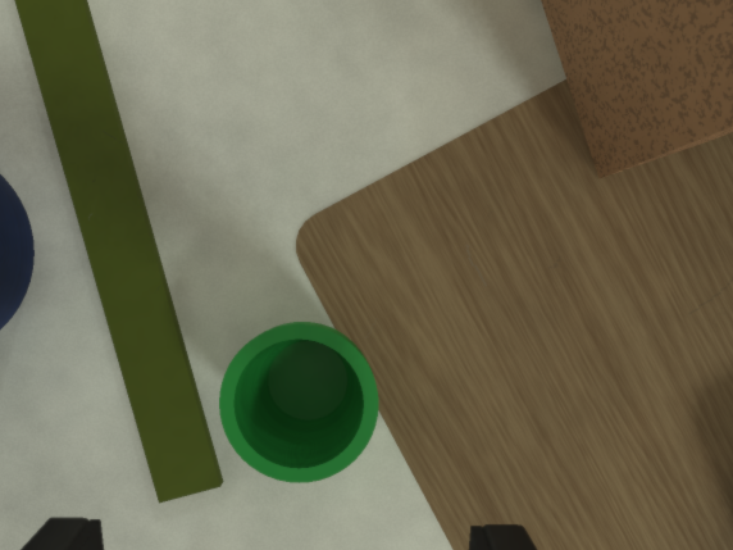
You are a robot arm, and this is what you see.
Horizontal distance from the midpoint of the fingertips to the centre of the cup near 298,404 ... 0.021 m
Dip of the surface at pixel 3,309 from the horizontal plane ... 82 degrees
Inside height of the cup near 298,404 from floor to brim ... 0.038 m
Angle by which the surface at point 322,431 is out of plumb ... 12 degrees
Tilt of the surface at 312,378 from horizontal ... 0 degrees
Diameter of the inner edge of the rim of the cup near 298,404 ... 0.038 m
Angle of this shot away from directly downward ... 2 degrees
